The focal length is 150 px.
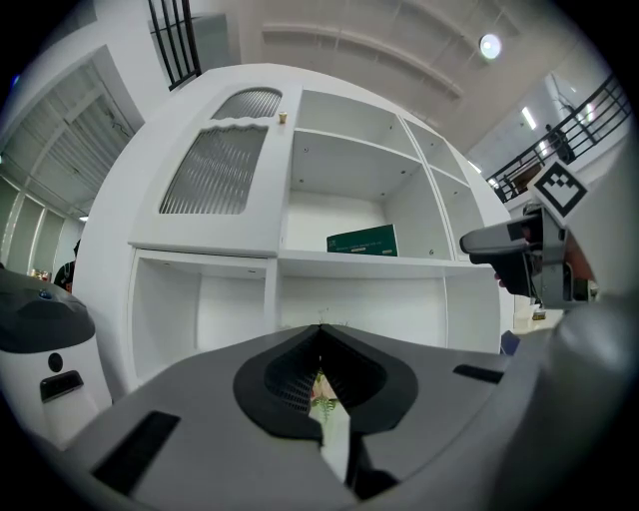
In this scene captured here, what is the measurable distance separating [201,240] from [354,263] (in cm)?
25.2

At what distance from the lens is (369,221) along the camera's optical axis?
22.18 inches

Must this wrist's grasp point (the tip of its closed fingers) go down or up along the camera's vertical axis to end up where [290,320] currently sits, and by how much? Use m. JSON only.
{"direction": "down", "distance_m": 0.143}

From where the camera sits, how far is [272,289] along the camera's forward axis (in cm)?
20.9

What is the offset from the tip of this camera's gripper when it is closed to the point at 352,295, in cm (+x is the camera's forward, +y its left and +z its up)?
(36.2, -10.2, -8.2)

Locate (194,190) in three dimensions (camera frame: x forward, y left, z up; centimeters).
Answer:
(21.8, 22.8, 11.8)

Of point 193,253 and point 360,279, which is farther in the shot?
point 360,279

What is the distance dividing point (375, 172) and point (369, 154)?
0.255 feet

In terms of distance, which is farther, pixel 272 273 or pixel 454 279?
pixel 454 279

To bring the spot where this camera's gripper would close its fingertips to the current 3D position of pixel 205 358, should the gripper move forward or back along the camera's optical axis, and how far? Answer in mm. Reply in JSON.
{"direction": "back", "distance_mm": 56}

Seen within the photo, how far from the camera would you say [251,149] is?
0.847 feet

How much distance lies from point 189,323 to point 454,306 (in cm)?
95.5

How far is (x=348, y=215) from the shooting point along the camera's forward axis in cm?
55.2

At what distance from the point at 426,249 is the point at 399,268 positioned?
5.52 inches

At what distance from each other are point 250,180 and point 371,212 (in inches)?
18.83

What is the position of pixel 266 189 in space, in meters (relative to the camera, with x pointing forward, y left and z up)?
(0.233, 0.088, 0.109)

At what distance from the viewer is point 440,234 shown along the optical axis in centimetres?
32.5

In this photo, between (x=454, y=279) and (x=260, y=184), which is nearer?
(x=260, y=184)

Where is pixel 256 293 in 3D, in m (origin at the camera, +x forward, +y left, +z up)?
(0.415, 0.184, -0.117)

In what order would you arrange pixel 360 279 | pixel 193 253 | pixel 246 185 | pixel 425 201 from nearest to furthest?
pixel 193 253
pixel 246 185
pixel 425 201
pixel 360 279

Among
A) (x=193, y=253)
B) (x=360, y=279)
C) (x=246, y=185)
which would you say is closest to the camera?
(x=193, y=253)

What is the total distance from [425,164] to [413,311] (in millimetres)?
520

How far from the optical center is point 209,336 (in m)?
0.36

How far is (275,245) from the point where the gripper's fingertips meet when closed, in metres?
0.14

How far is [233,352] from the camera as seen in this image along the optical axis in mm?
63

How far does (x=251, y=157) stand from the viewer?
9.93 inches

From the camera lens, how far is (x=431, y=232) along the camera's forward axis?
0.35m
